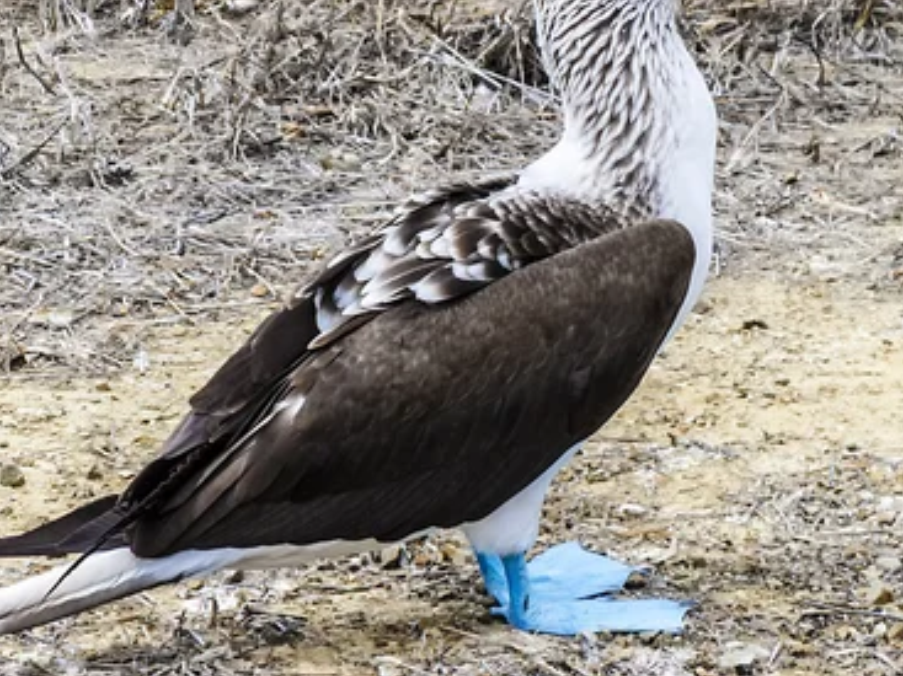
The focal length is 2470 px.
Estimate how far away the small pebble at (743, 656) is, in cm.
390.0
